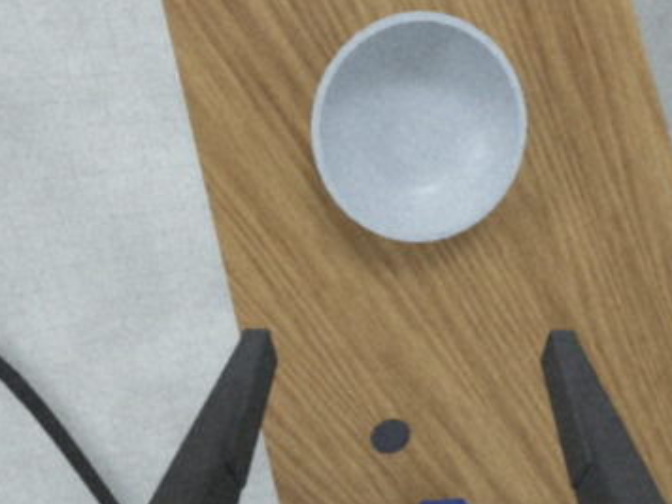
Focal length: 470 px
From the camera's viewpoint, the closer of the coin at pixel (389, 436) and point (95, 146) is point (95, 146).
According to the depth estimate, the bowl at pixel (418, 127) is 21 cm from the camera.
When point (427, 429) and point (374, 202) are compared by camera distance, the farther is point (427, 429).
